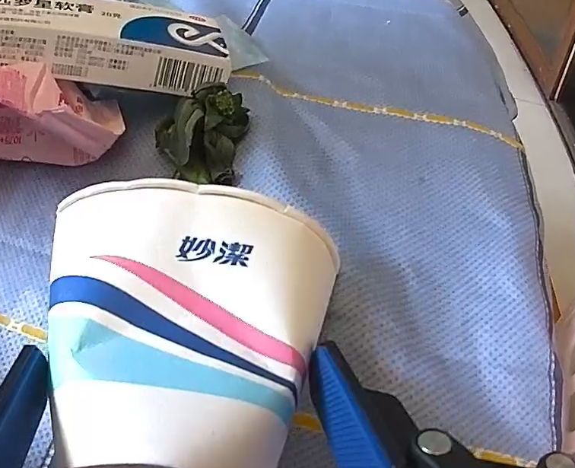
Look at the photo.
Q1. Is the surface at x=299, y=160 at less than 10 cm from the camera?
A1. No

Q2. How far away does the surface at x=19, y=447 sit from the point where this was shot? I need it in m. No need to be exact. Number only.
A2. 0.08

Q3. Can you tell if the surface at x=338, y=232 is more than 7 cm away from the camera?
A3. Yes

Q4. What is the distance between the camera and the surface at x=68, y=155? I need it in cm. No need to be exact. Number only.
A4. 19

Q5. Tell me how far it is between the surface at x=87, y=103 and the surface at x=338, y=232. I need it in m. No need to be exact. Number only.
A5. 0.12

